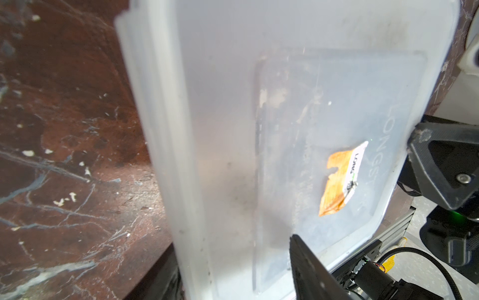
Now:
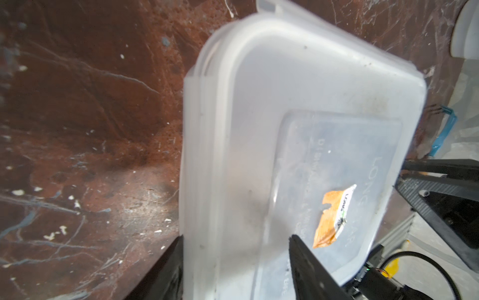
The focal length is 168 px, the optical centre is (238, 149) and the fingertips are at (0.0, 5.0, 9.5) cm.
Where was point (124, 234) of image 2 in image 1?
[133, 207]
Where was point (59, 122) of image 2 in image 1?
[72, 82]
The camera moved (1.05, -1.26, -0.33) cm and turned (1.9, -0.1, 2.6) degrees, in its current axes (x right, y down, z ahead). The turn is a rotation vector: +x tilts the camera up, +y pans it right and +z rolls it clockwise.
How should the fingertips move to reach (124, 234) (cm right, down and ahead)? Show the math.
In image 1: (133, 207)
Lens distortion: small, but non-square pixels can throw off triangulation
Estimated depth ≈ 12.9 cm
Right of the camera ≈ -8.8 cm
Down from the camera ≈ 6.2 cm
From the fingertips = (right, down, depth) − fingertips = (-8.8, 6.2, 12.9) − (0.0, 5.0, 9.5) = (-8.8, 1.2, 3.4) cm
Between the fingers? no
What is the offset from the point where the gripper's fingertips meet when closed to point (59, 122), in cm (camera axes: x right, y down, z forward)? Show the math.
In image 1: (72, 82)
Lens distortion: small
Corrected for the turn = (72, 82) rotated by (-1.9, 0.1, -2.6) degrees = (72, 96)
Disparity in y = 96 − 122 = -26 px
Pixels from centre = 96 − 149 = -53 px
Depth = (focal length × move down − pixels from centre × move ahead) ÷ disparity = (168 × (-1.26) − (-53) × (-0.33)) ÷ (-26) = (-211.68 − 17.49) ÷ (-26) = -229.17 ÷ (-26) = 8.8 cm
Right of the camera = (x − centre x) × depth ÷ focal length = (59 − 238) × 8.8 ÷ 168 = -9.4 cm
Down from the camera = (y − centre y) × depth ÷ focal length = (122 − 149) × 8.8 ÷ 168 = -1.4 cm
From the fingertips = (right, down, depth) − fingertips = (-9.4, -1.4, 8.8) − (0.0, 5.0, 9.5) = (-9.4, -6.4, -0.7) cm
Between the fingers? no
